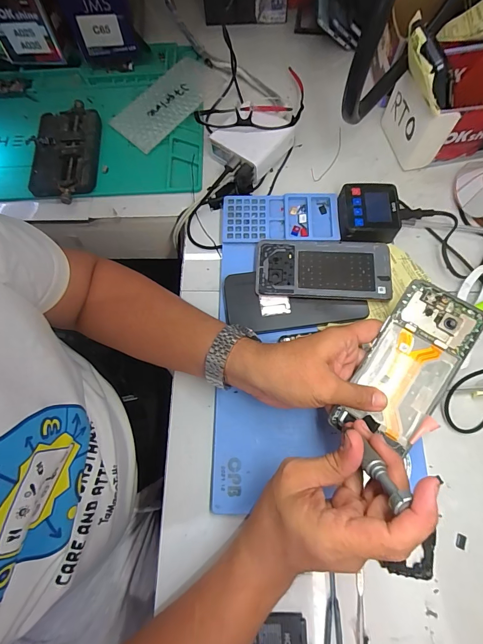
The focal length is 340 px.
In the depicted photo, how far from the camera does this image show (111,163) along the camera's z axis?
20.00 inches

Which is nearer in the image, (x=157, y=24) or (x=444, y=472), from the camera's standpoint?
(x=444, y=472)

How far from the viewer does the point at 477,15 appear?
44.2 cm

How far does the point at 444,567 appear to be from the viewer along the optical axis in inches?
13.10

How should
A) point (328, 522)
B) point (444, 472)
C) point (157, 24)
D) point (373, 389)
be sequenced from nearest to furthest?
point (328, 522) → point (373, 389) → point (444, 472) → point (157, 24)

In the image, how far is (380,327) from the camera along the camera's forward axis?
0.326 metres

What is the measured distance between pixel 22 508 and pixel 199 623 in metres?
0.165

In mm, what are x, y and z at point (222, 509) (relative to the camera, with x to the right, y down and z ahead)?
(-19, 190, 345)

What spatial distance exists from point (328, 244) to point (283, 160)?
0.161m

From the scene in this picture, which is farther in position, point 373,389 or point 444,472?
point 444,472

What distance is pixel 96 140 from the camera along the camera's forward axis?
51.6cm

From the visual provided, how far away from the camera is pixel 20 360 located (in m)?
0.270

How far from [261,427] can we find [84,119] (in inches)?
20.70

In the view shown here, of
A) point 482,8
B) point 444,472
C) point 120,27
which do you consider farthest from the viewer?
point 120,27

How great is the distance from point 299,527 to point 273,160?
1.450 feet

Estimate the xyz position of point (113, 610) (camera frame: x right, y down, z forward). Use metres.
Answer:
(-0.173, 0.389, 0.460)

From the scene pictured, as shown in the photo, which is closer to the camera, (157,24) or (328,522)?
(328,522)

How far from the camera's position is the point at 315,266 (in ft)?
1.356

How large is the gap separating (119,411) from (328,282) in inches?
12.15

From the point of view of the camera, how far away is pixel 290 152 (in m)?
0.493

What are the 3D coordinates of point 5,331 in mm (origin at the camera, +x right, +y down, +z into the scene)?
(-181, 7, 261)

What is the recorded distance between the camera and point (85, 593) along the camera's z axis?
461mm

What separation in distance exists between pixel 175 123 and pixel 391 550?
56.8 cm
